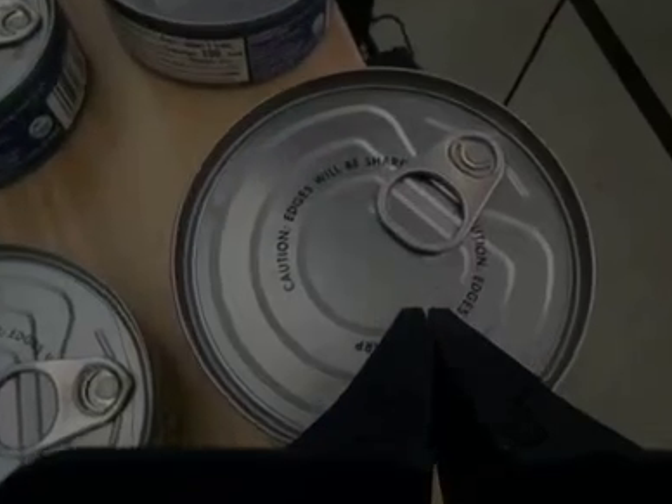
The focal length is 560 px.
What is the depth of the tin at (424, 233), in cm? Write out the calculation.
Real size ≈ 10.4 cm
Opposite edges: (175, 286), (580, 200)
Apparent size = √((580 − 175)² + (286 − 200)²) = 414 px
Distance = focal length × real size ÷ apparent size = 560 × 10.4 ÷ 414 = 14.1 cm
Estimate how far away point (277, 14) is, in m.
0.174
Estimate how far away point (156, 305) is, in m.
0.166
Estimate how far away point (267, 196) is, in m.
0.137
